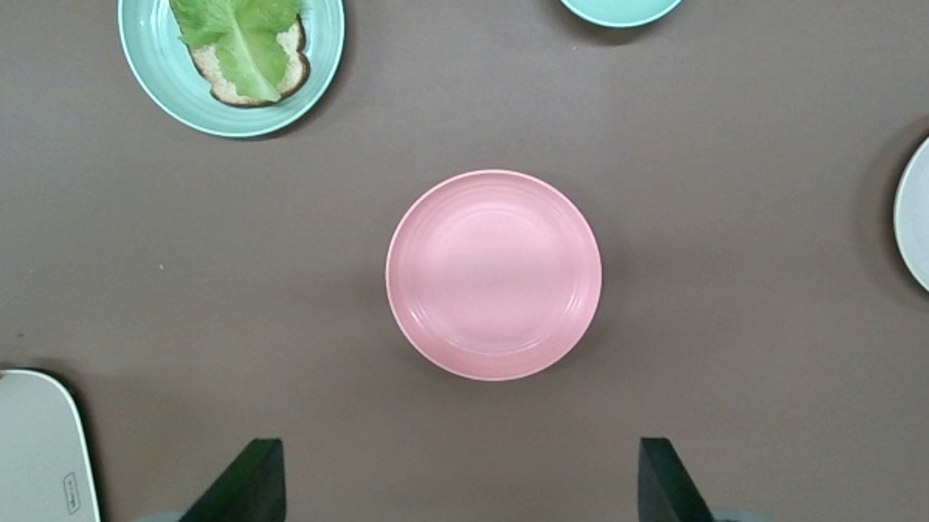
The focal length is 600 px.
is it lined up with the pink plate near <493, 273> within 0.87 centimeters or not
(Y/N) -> N
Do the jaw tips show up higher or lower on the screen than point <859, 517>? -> The jaw tips are higher in the photo.
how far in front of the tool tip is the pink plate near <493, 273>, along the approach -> That'd be 0.410 meters.
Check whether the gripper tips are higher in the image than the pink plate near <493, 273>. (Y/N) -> N.
